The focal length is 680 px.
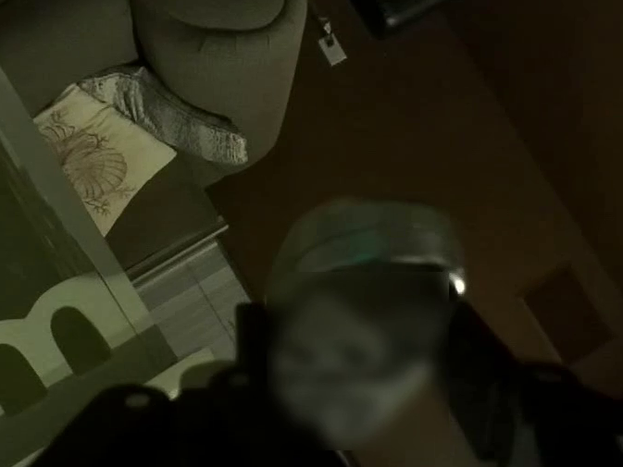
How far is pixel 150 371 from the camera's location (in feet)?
1.10

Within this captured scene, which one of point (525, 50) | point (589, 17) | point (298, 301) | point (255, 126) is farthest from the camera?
point (525, 50)

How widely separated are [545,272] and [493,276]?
0.23 metres

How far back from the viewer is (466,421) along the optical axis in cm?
15.0

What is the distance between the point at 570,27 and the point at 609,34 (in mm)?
147

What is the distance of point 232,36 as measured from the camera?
1562mm

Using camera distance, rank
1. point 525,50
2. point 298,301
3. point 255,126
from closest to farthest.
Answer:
point 298,301, point 255,126, point 525,50

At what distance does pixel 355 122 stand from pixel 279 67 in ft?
3.55

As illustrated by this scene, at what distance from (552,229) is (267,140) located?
4.912 ft

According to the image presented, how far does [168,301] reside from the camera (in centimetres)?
237.3

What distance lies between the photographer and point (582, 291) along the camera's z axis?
294.1cm

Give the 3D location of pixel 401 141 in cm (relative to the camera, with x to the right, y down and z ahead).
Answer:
(34.7, -36.0, 275.9)

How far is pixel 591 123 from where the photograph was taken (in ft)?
8.55

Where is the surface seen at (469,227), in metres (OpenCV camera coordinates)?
(0.620, -0.019, 2.796)

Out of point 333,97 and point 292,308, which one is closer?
point 292,308

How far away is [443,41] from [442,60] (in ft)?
0.25

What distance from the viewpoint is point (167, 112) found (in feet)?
5.52

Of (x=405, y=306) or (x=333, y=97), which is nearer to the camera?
(x=405, y=306)

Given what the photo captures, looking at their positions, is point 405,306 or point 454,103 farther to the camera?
point 454,103

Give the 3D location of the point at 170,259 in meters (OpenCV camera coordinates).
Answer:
(-0.476, 0.087, 2.254)

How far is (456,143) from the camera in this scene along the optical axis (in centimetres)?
281.0

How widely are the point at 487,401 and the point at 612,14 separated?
2.43 meters

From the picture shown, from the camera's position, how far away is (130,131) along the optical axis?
1.71 m
